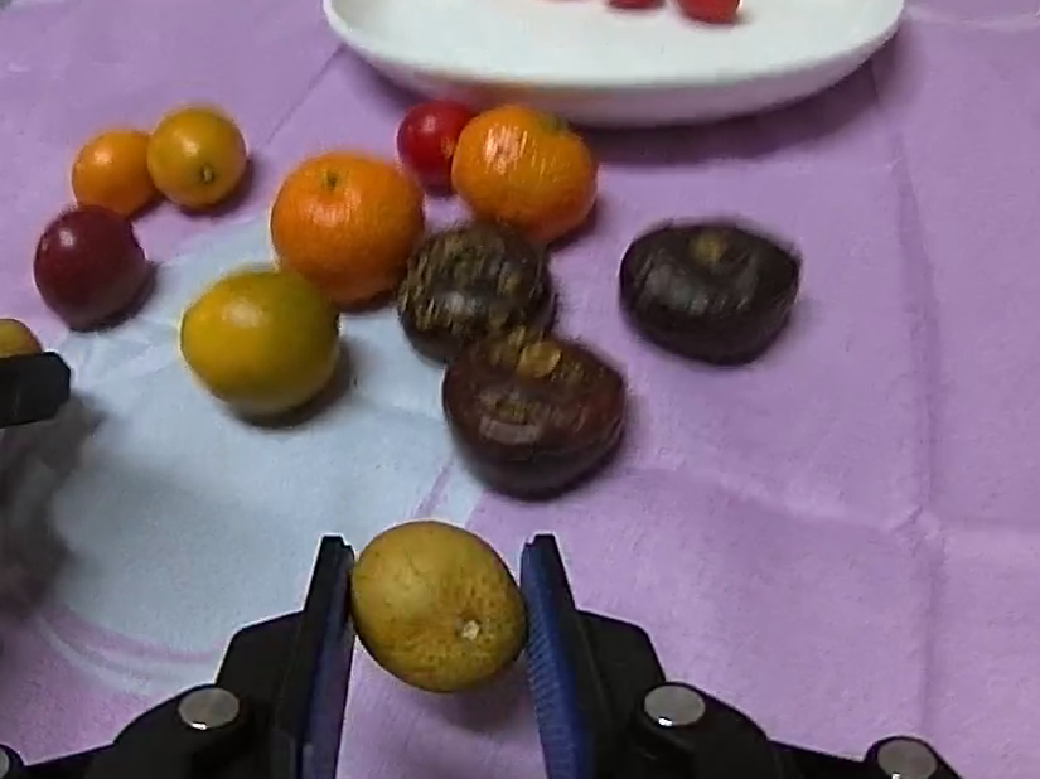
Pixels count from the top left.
1. Is the yellow fruit at (436, 608) or the dark brown round fruit at (709, 289) longer in real life?
the dark brown round fruit
2. In terms of the image's left and right, which way does the yellow fruit at (436, 608) go to reach the dark brown round fruit at (709, 289)?
right
3. Direction check: does moving the dark brown round fruit at (709, 289) to the white plate at (415, 4) mean going left or right in the image?
left
4. quick one: in the image, would the white plate at (415, 4) go down or up to get to the dark brown round fruit at (709, 289)?
down
